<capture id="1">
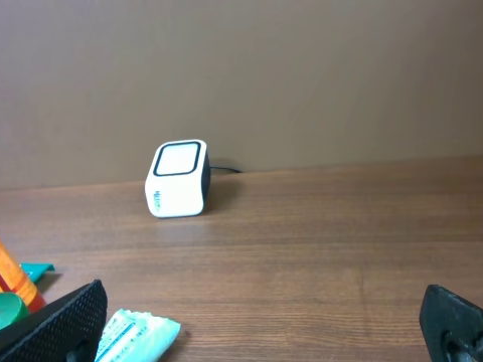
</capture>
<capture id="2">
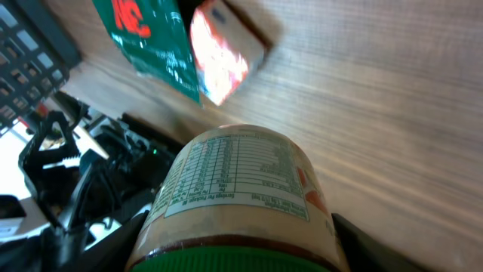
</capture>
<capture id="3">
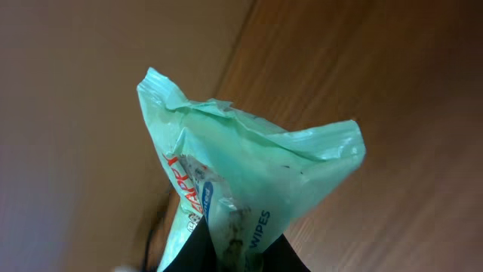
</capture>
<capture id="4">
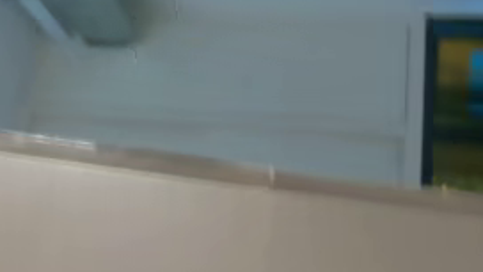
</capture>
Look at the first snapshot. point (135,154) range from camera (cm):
66
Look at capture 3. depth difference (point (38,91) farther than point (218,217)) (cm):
11
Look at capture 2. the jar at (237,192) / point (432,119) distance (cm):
14
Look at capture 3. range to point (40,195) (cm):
22
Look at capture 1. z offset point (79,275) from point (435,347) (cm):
34
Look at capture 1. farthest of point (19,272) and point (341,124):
point (341,124)
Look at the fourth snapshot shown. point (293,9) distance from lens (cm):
270
